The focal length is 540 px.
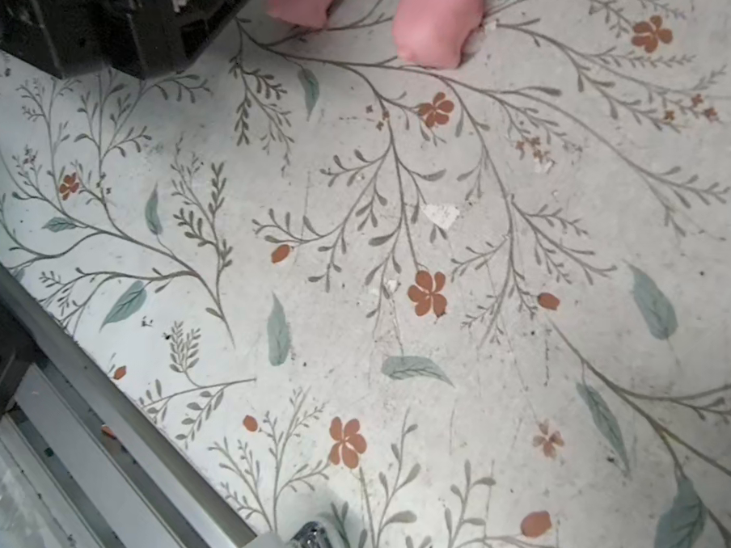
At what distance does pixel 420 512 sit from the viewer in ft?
0.64

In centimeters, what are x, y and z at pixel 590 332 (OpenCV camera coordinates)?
(7.7, 1.9, 17.5)

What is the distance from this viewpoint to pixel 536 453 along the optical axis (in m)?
0.18

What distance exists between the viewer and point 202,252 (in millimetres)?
285

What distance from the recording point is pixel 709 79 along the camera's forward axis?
6.72 inches

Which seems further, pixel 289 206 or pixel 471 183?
pixel 289 206

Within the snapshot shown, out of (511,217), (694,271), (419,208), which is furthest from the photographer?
(419,208)

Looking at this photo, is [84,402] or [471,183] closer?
[471,183]

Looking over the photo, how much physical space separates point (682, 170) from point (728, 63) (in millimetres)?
39

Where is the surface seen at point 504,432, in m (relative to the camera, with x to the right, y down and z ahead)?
(0.049, 0.052, 0.184)

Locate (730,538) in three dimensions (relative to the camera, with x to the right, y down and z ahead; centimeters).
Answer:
(10.6, 7.3, 14.0)

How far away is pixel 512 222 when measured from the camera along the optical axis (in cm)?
20.0

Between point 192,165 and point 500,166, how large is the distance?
0.17 metres

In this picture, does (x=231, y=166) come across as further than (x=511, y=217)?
Yes

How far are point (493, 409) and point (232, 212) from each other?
0.16 metres

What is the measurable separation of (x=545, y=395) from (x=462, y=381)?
0.103 ft

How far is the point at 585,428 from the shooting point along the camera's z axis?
0.555 feet

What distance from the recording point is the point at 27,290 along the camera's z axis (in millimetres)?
353

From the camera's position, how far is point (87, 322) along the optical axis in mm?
318

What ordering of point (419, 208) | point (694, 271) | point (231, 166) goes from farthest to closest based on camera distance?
point (231, 166)
point (419, 208)
point (694, 271)

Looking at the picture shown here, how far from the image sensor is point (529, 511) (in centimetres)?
17.3

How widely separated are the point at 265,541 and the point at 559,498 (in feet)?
0.32

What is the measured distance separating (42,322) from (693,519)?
33.7 cm
